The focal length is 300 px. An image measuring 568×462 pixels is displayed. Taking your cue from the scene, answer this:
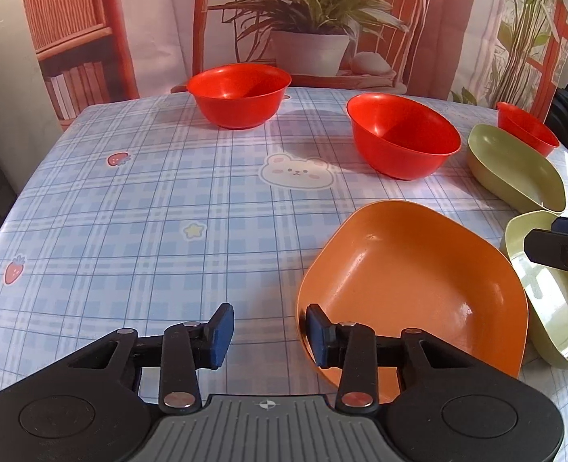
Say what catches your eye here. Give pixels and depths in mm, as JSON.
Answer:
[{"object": "red bowls", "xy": [403, 134], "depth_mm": 309}]

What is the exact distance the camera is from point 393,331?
172mm

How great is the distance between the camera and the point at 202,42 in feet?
1.44

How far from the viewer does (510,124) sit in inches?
12.31

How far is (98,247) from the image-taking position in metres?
0.21

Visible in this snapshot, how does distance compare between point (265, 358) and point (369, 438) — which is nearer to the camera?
point (369, 438)

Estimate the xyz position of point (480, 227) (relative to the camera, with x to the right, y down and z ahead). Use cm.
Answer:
(18.7, -0.5, 24.3)

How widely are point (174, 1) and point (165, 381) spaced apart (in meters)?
0.54

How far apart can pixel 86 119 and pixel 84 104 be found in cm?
15.3

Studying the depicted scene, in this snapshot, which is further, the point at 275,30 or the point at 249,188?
the point at 275,30

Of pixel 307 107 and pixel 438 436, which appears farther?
pixel 307 107

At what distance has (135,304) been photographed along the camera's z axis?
7.18 inches

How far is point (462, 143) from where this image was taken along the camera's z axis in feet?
1.12

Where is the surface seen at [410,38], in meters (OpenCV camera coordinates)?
(0.252, -0.374, 0.465)

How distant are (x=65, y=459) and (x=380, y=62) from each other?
0.65 m

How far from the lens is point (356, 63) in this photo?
502mm

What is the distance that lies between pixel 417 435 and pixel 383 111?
1.048 ft

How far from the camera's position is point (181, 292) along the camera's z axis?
191mm
